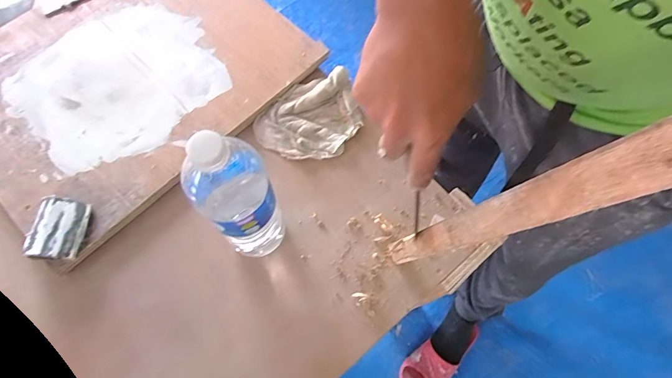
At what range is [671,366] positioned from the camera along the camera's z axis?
1159 millimetres

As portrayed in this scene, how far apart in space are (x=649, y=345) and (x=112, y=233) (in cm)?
146.3

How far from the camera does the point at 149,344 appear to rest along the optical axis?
0.509 metres

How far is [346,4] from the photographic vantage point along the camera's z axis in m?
1.623

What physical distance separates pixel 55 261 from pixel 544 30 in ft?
1.995

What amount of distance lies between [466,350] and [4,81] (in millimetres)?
1212

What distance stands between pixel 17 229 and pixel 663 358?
1.602 meters

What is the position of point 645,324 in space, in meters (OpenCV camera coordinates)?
(0.951, 0.418, 1.219)

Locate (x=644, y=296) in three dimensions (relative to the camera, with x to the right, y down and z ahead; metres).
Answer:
(0.983, 0.344, 1.262)

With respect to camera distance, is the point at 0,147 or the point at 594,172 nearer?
the point at 594,172

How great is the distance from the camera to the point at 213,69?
0.633 meters

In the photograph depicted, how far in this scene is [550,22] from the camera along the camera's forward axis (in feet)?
0.963

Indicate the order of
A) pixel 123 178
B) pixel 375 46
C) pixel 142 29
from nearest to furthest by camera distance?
pixel 375 46, pixel 123 178, pixel 142 29

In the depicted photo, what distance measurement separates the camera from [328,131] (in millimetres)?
603

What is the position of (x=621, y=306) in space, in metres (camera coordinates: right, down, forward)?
(0.898, 0.368, 1.246)

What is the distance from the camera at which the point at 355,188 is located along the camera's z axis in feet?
1.903

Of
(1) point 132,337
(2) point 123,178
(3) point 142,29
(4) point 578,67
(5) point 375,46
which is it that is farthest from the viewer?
(3) point 142,29

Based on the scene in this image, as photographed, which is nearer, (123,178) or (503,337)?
(123,178)

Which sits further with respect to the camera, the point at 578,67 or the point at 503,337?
the point at 503,337

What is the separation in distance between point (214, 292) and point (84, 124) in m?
0.328

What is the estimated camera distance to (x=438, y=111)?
27.5 centimetres

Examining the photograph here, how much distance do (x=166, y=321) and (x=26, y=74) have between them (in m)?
0.461

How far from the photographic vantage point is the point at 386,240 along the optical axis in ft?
1.806
